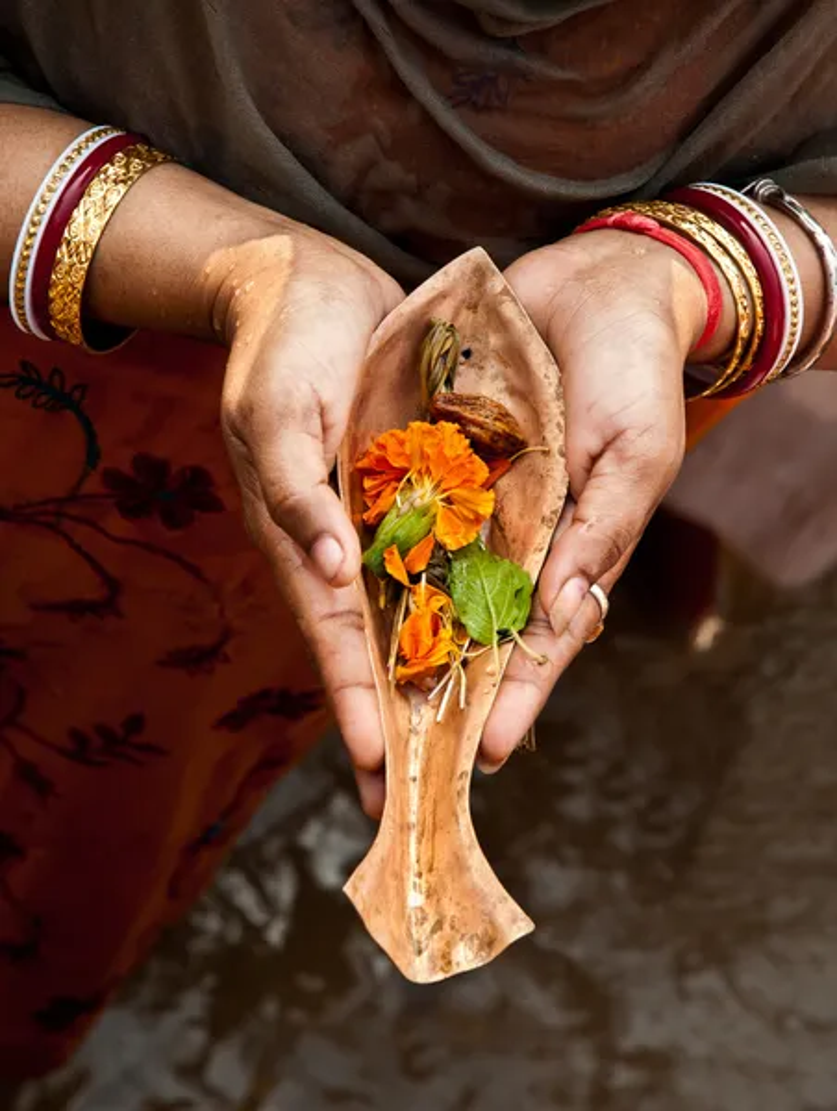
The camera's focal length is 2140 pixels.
- d(the seed pod near 480,423, the gold bangle near 91,236): 13.0 centimetres
- camera-to-red bangle near 765,278 distance: 67.3 centimetres
- camera depth of the gold bangle near 91,236: 64.2 centimetres
- nearer item, point 293,673 vs the seed pod near 480,423: the seed pod near 480,423
- camera range to point 723,300: 67.1 centimetres
- 3D distance between the red bangle near 765,278 and point 141,797: 34.2 centimetres
